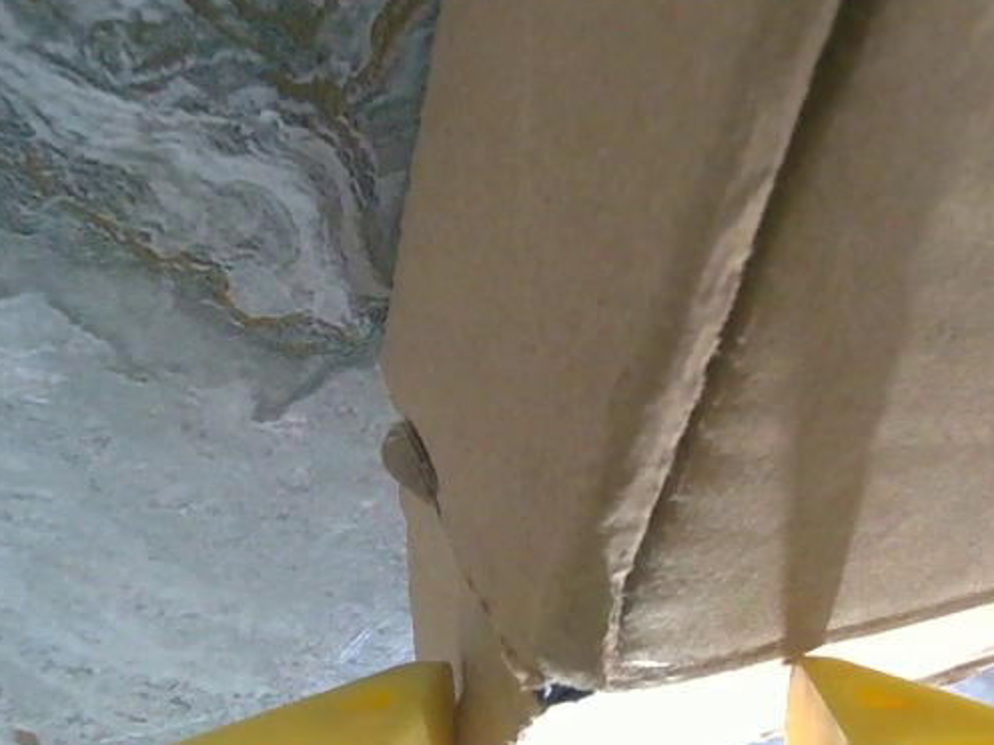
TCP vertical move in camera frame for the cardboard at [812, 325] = up
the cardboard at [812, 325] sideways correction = right by 15 millimetres
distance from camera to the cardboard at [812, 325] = 63 millimetres
